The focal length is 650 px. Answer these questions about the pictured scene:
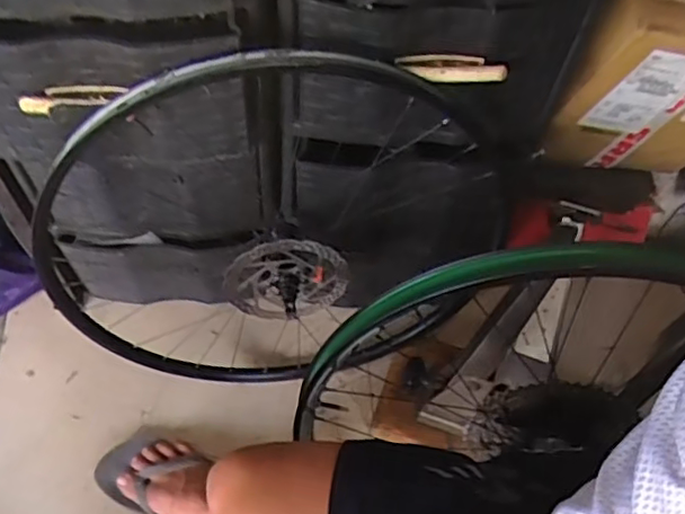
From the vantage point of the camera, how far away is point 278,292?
0.833 metres

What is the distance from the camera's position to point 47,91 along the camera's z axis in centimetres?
65.2

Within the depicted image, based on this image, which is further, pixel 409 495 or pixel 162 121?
pixel 162 121

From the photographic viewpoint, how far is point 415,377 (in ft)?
3.122

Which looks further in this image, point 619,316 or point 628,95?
point 619,316

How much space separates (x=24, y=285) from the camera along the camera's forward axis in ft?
3.488

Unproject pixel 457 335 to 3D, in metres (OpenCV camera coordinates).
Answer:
(0.185, 0.125, 1.047)

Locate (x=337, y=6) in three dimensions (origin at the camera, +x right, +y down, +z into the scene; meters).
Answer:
(-0.005, -0.245, 0.638)

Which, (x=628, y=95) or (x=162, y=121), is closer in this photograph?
(x=162, y=121)

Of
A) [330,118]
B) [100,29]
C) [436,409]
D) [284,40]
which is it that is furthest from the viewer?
[436,409]

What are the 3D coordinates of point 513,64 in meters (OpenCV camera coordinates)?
(0.186, -0.209, 0.713)

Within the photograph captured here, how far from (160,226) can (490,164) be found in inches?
18.30

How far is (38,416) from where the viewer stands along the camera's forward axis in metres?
1.027

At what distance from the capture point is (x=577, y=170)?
1037 millimetres

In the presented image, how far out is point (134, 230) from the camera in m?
0.935

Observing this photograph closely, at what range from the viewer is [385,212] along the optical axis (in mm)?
864

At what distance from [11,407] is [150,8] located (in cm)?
72.8

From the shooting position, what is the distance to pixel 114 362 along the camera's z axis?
1033 mm

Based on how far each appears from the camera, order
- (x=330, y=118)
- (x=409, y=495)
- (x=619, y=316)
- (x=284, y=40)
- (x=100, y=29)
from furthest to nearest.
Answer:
1. (x=619, y=316)
2. (x=330, y=118)
3. (x=284, y=40)
4. (x=100, y=29)
5. (x=409, y=495)

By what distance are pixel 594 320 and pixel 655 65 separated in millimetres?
461

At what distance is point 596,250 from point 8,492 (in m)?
0.888

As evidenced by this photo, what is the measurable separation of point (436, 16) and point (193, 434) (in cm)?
71.4

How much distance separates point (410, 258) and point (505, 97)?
1.024 feet
